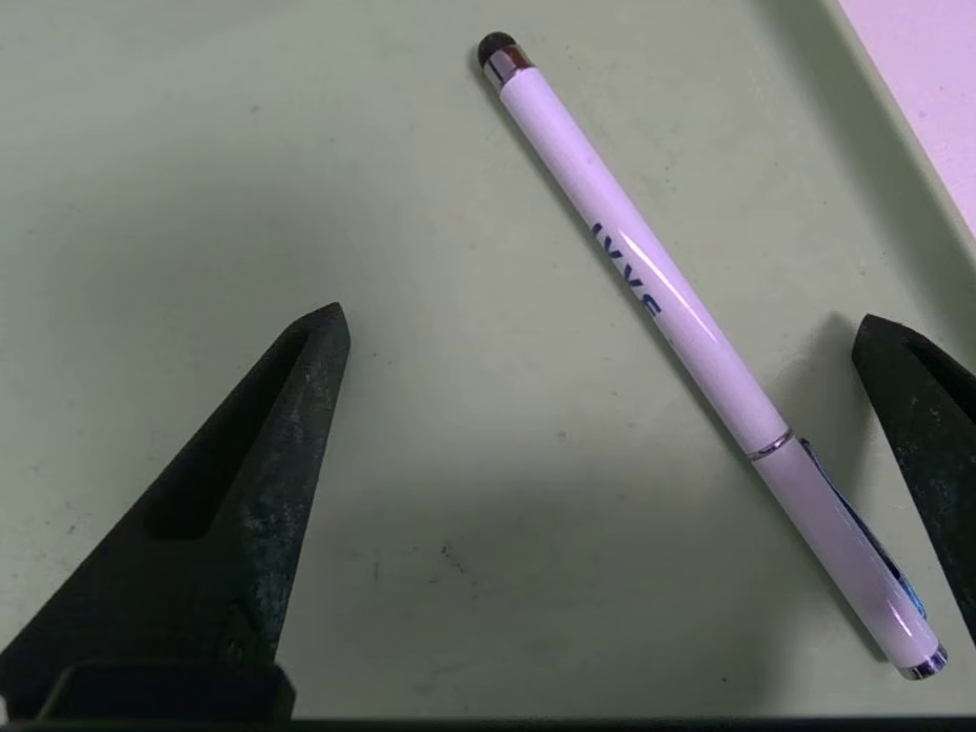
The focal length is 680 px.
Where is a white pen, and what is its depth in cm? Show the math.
Position in the image: (863, 572)
Edges: (488, 35), (933, 673)
Size in pixels = √((933 - 488)² + (673 - 35)²) = 778 px
Actual size ≈ 13.8 cm
Depth = focal length · actual size / size in pixels = 680 · 13.8 / 778 = 12.1 cm
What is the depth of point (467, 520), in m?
0.124
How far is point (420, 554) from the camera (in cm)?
12.3
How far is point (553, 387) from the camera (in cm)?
12.6
